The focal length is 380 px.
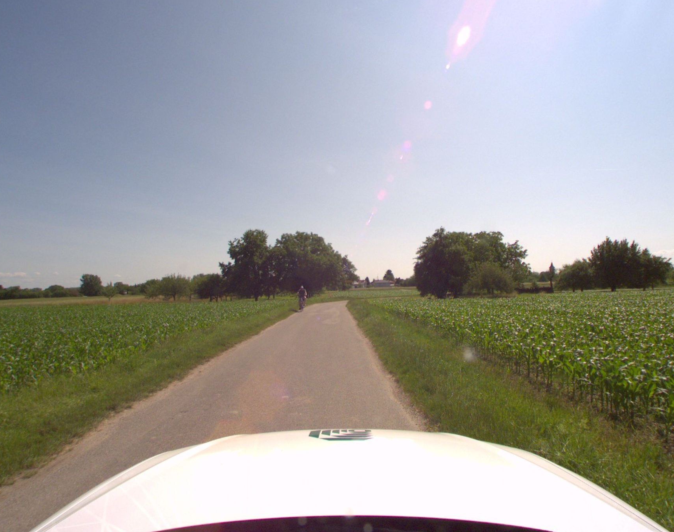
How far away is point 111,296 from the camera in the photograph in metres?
71.0

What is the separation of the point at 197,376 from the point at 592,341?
387 inches

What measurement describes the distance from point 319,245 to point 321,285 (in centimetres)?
729

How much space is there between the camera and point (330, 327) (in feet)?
49.0

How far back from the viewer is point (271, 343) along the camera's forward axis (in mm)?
10920

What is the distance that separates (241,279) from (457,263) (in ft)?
120

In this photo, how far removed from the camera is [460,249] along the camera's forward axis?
53.4 meters

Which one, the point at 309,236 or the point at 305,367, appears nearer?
the point at 305,367

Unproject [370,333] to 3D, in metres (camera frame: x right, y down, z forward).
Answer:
(1.05, 2.14, 12.08)

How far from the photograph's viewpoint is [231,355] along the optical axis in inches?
368

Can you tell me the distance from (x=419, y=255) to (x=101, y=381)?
167 feet

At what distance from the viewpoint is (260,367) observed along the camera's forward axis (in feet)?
24.4

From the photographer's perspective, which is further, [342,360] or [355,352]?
[355,352]

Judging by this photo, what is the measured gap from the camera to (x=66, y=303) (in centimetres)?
6526

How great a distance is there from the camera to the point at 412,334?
428 inches

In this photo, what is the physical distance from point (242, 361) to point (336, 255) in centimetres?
6163

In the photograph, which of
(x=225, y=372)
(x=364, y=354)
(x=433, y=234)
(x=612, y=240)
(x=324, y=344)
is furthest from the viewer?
(x=612, y=240)

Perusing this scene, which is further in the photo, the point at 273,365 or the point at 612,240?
the point at 612,240

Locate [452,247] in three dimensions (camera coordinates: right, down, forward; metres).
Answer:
(16.57, -2.62, 55.20)

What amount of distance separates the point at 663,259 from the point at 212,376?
80.5 m

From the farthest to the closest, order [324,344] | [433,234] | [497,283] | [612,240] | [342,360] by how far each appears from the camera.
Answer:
[612,240] → [433,234] → [497,283] → [324,344] → [342,360]

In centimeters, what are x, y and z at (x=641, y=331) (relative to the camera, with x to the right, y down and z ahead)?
(920, 197, 1151)

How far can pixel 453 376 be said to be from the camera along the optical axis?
5.31 metres
